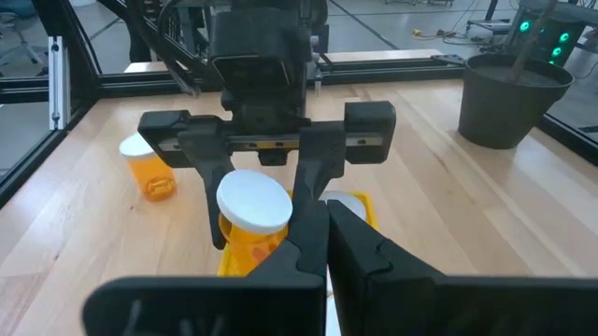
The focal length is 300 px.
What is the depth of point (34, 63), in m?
2.603
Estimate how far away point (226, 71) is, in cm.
19.3
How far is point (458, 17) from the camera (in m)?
4.547
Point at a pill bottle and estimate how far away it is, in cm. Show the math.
Location: (152, 173)
Edges: (132, 135), (165, 198)
Size in the image = sqrt((165 - 132)^2 + (198 - 135)^2) = 71 px
True size ≈ 7.5 cm
Distance = focal length * true size / size in the image = 300 * 7.5 / 71 = 31.7 cm
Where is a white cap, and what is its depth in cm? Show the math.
Location: (252, 197)
Edges: (220, 185), (287, 218)
Size in the image = sqrt((287 - 220)^2 + (218 - 185)^2) = 75 px
True size ≈ 4.5 cm
Distance = focal length * true size / size in the image = 300 * 4.5 / 75 = 18.0 cm
